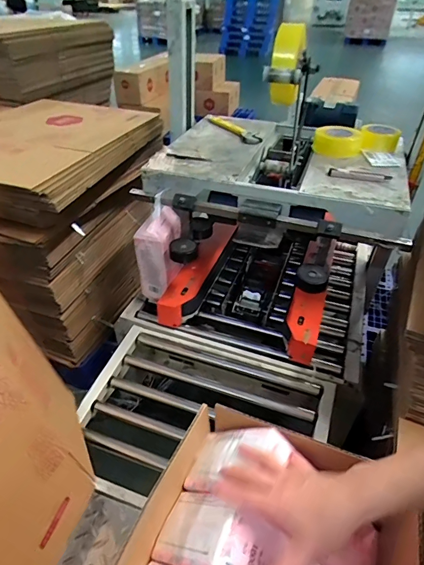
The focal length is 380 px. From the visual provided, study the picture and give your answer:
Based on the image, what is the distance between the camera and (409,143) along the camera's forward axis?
111.7 cm

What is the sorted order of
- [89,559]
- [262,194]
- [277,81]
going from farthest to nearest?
1. [262,194]
2. [277,81]
3. [89,559]

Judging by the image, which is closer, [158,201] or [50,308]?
[158,201]

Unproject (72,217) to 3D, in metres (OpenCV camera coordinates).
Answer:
(-0.394, -0.183, 1.079)

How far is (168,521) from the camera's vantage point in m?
0.491

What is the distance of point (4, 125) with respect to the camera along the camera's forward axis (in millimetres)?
1263

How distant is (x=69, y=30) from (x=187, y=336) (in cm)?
153.3

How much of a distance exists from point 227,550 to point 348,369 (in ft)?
2.323

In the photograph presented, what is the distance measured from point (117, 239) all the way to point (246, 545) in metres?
1.161

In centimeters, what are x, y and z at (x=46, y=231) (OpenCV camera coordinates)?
(-43.6, -13.4, 100.4)

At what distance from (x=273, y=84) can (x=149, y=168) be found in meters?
0.371

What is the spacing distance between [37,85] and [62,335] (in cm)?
98.1

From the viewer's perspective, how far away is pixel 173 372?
100.6cm

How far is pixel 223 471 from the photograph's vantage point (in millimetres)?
459

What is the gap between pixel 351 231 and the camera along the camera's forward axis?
2.858ft

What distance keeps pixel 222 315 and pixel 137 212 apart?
57.5 cm

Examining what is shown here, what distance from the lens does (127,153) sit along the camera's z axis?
4.042ft

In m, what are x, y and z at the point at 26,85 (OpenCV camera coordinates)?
(-0.711, -0.756, 1.462)

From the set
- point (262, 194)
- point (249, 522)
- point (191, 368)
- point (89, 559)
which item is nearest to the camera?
point (249, 522)

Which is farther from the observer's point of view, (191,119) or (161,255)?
(191,119)

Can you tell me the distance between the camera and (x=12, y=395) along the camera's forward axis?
1.866 feet

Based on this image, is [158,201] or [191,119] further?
[191,119]

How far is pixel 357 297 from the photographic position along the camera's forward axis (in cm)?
125.7
